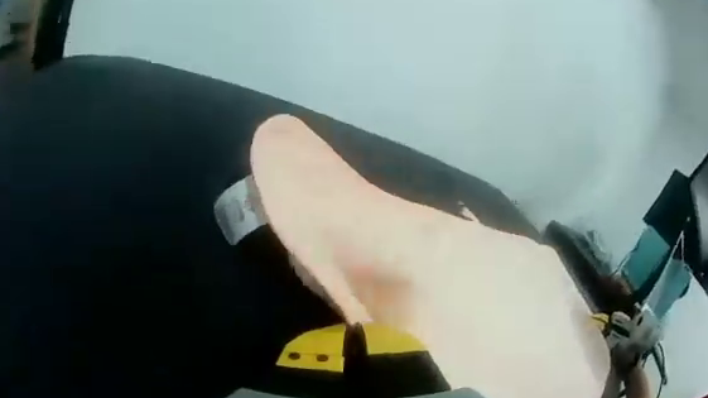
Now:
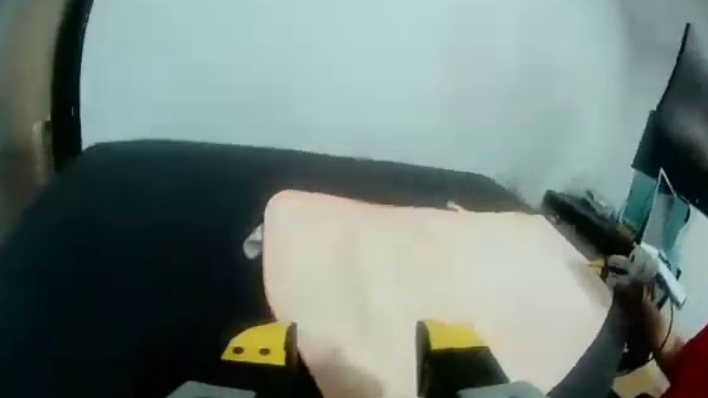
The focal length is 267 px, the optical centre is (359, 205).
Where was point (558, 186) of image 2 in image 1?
[563, 219]
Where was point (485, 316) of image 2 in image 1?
[521, 385]
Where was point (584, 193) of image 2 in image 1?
[586, 233]
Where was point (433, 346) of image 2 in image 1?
on the gripper
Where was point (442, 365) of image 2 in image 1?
on the gripper
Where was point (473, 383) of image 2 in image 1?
on the gripper
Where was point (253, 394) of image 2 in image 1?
on the gripper
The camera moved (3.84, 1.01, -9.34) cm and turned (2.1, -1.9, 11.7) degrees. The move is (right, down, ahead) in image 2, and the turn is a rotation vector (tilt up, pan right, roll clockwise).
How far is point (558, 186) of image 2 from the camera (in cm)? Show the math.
Same point in image 1: (563, 219)
Lens distortion: too large to triangulate
Depth ≈ 131.6 cm
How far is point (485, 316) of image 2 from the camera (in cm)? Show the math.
Same point in image 1: (521, 385)
Lens distortion: too large to triangulate
Depth ≈ 23.8 cm
